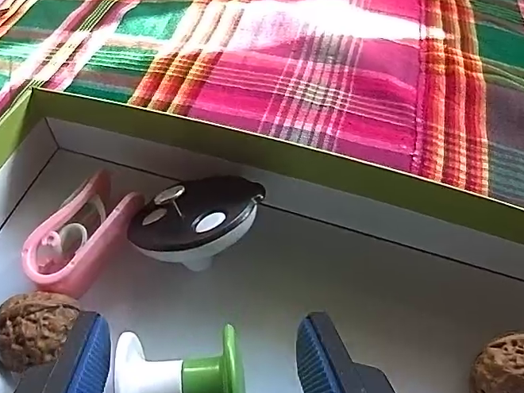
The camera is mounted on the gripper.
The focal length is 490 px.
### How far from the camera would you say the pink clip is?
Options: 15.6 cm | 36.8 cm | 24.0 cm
15.6 cm

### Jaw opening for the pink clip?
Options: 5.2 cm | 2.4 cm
2.4 cm

